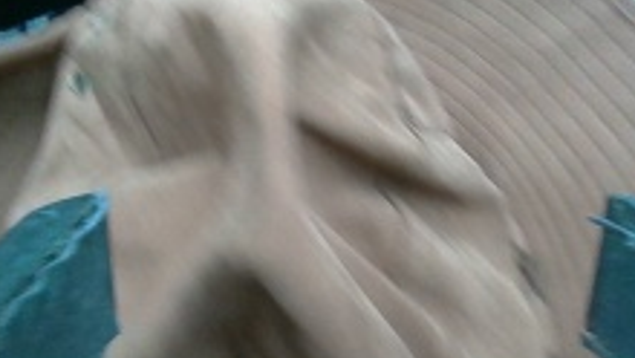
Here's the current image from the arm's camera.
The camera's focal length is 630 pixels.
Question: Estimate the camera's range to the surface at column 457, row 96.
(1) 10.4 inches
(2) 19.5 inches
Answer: 1

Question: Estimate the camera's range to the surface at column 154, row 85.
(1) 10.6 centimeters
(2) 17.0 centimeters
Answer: 2

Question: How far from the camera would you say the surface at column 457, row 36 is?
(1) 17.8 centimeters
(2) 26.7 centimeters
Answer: 2

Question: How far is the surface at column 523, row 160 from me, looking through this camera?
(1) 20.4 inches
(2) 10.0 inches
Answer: 2

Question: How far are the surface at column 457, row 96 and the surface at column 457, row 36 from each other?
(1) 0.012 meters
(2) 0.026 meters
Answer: 2

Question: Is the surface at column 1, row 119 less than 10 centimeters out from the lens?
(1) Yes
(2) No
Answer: 2

